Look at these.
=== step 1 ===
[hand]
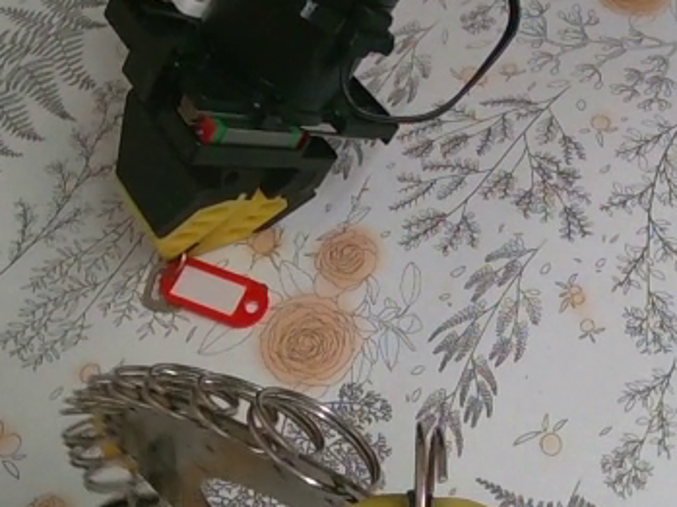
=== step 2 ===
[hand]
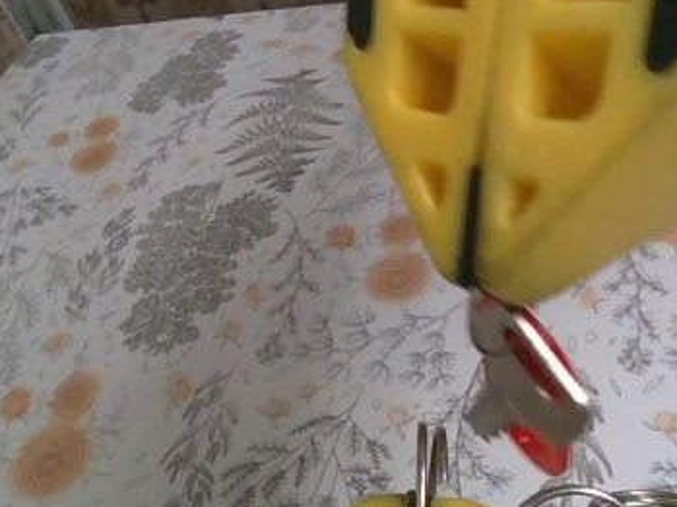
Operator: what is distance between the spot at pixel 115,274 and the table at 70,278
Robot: About 3.3 cm.
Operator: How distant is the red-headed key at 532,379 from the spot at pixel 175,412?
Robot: About 34.7 cm.
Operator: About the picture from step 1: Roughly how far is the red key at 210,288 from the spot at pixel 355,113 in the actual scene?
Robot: About 9.8 cm.
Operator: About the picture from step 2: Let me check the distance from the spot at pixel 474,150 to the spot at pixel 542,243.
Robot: About 1.5 cm.
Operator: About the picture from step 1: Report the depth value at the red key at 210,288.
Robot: About 32.6 cm.
